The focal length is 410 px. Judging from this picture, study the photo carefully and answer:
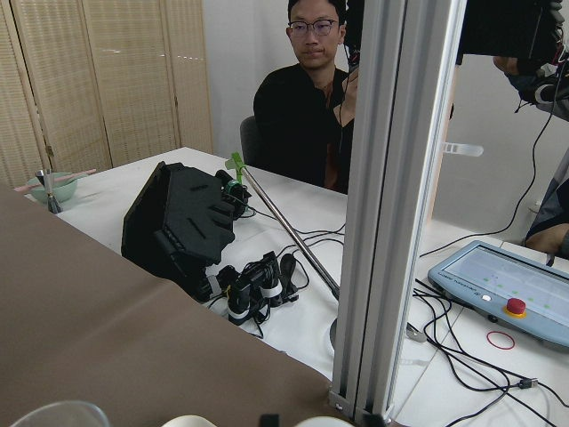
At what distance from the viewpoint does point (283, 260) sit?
2.876ft

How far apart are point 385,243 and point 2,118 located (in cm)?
160.7

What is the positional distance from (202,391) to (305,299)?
344 millimetres

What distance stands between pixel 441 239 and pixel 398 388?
1.597ft

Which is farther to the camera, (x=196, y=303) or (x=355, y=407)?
(x=196, y=303)

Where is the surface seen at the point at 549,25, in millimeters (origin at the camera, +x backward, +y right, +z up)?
(-752, 486, 344)

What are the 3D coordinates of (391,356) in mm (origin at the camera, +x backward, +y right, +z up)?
(-387, 100, -136)

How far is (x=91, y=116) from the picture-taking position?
185.1 centimetres

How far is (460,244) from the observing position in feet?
3.228

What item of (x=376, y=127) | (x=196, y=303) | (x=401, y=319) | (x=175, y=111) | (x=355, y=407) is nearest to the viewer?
(x=376, y=127)

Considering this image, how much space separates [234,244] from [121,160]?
133.9cm

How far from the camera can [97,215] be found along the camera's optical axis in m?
1.100

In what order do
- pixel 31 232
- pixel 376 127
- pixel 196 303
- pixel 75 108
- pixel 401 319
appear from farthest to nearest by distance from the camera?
pixel 75 108
pixel 31 232
pixel 196 303
pixel 401 319
pixel 376 127

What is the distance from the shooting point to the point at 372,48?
0.302m

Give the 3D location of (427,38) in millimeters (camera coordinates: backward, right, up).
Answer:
(-281, 97, 119)

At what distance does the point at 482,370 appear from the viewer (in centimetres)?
64.3

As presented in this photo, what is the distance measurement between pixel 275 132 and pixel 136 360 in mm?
950

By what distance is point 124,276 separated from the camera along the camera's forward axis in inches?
27.14

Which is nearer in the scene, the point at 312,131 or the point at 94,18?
the point at 312,131

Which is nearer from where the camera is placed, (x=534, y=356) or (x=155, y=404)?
(x=155, y=404)

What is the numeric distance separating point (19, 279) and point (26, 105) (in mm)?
1097

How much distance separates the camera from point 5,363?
1.716 ft

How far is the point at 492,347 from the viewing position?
68.7cm
